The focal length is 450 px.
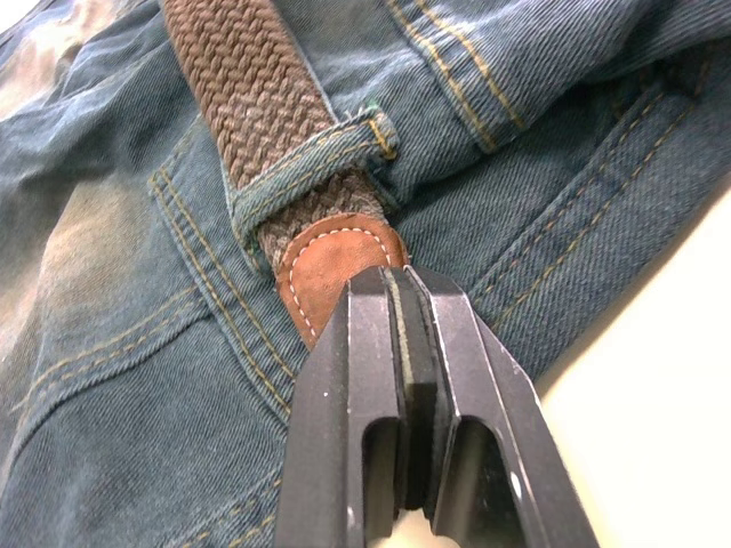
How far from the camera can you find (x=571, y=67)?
94 millimetres

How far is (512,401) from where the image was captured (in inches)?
2.26

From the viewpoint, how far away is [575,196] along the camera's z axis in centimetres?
9.5

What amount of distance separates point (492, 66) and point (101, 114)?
0.451ft

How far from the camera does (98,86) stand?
169mm

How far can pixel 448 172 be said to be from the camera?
0.099 meters

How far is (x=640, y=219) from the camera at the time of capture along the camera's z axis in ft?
0.296

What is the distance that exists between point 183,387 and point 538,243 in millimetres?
91

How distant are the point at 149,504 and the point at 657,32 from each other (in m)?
0.144

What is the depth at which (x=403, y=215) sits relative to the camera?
0.341 feet

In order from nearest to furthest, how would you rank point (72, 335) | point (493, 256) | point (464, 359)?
point (464, 359) < point (493, 256) < point (72, 335)

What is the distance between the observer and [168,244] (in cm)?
13.3

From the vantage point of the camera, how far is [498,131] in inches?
3.79

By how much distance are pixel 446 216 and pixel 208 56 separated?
7.6cm

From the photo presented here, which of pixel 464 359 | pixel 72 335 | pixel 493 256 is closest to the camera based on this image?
pixel 464 359

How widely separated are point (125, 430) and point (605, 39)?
13.9 cm

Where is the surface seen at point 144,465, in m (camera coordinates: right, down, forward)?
(-0.053, 0.046, 0.106)

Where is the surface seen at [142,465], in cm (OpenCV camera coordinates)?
(-5.3, 4.6, 10.6)

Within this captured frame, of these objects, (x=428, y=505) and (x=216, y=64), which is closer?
(x=428, y=505)

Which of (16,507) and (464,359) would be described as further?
(16,507)

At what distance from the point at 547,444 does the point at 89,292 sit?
13.6 centimetres

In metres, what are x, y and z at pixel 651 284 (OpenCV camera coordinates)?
(0.057, 0.002, 0.089)
